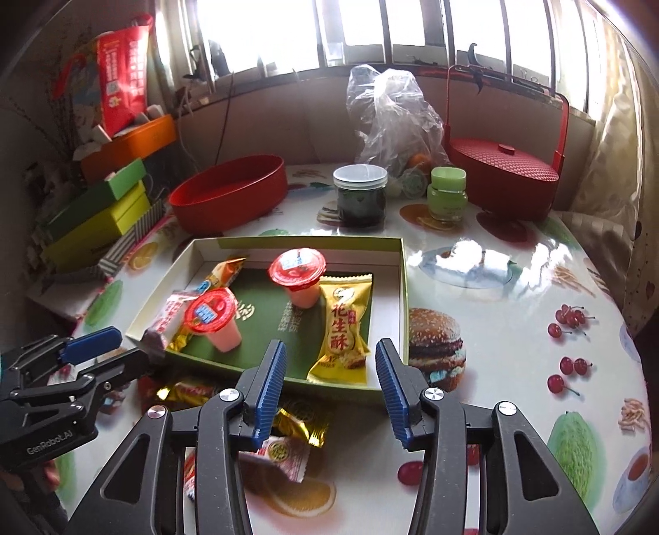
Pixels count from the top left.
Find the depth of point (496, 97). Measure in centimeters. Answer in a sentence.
The depth is 34.7 cm.
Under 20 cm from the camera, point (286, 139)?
nope
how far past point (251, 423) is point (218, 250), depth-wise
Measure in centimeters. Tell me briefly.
21.4 cm.
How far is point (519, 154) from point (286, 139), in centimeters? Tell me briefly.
Looks like 48.8 cm.
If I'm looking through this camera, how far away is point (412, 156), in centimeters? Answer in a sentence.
It's roughly 34.2 cm from the lens.
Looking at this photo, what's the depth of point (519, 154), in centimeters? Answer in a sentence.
It's roughly 31.7 cm from the lens.
